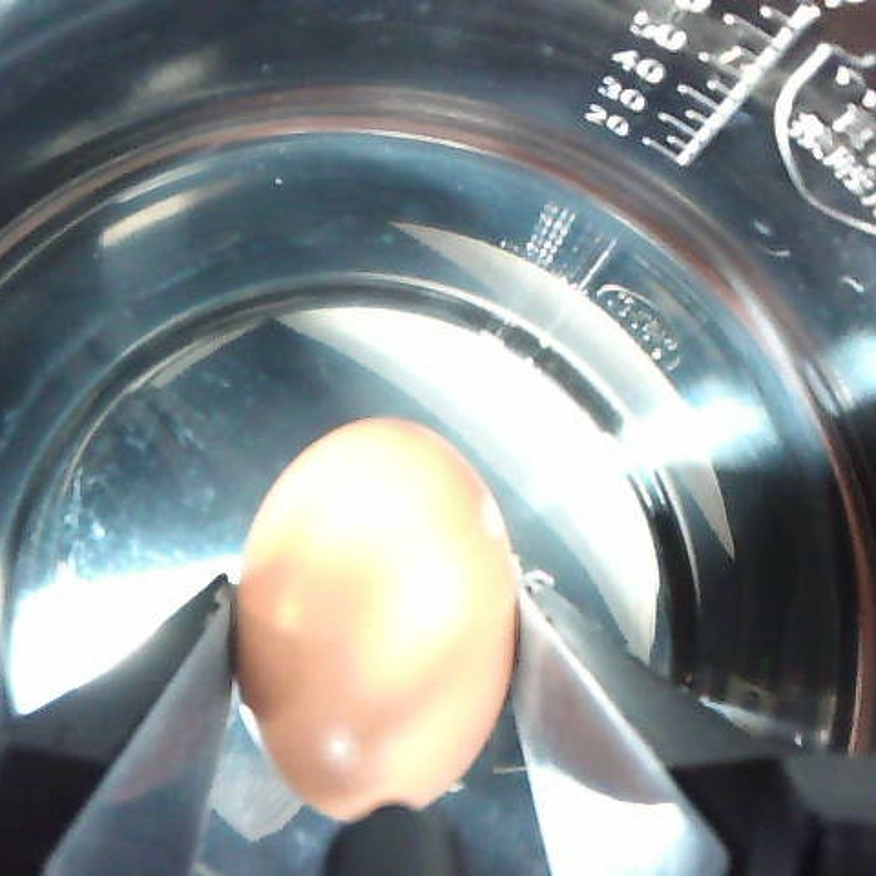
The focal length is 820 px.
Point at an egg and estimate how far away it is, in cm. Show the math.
Position in the image: (376, 594)
Edges: (236, 615), (515, 622)
Size in the image = √((515 - 236)² + (622 - 615)²) = 279 px
Actual size ≈ 4.0 cm
Distance = focal length × actual size / size in the image = 820 × 4.0 / 279 = 11.8 cm
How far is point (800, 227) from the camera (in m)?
0.110
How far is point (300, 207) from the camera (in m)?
0.144
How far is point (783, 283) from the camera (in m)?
0.121
